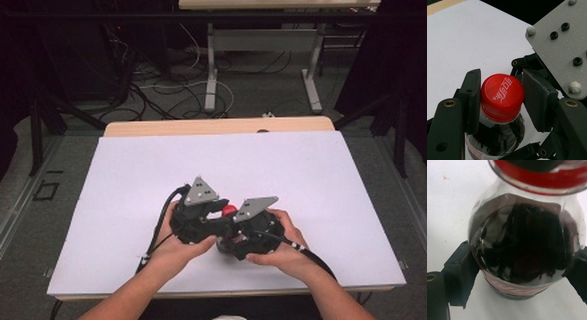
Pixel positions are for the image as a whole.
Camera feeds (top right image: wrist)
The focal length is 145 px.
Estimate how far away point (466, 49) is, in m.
0.38
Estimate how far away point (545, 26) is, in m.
0.09
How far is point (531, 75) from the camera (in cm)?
9.3
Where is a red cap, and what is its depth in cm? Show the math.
Pixel: (501, 97)
Edges: (501, 122), (503, 74)
Apparent size = √((503 − 501)² + (122 − 74)²) = 48 px
Real size ≈ 3.6 cm
Distance from the camera = focal length × real size ÷ apparent size = 145 × 3.6 ÷ 48 = 10.9 cm
